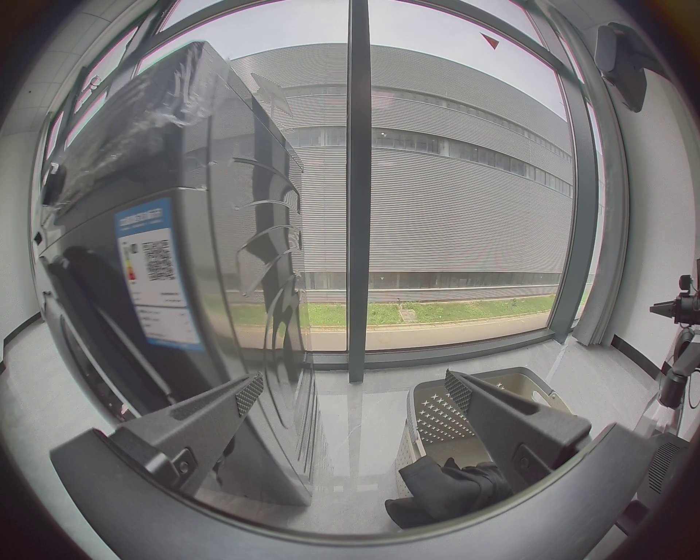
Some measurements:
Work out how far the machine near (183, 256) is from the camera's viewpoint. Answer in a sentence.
From the look of it, the machine near (183, 256) is 11.0 cm from the camera.

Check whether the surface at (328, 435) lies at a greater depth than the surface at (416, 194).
no

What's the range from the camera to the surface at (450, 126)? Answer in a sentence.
Seen from the camera, the surface at (450, 126) lies at a depth of 61.0 cm.

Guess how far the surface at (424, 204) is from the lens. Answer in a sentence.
The z-distance from the camera to the surface at (424, 204) is 73.1 cm.

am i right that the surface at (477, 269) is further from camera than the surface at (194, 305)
yes

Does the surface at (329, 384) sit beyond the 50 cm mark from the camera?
yes

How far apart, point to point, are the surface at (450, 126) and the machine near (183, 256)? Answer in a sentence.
The vector from the surface at (450, 126) to the machine near (183, 256) has a length of 98.4 cm.

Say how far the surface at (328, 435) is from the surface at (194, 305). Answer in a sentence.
The segment joining the surface at (328, 435) and the surface at (194, 305) has a length of 66.5 cm.

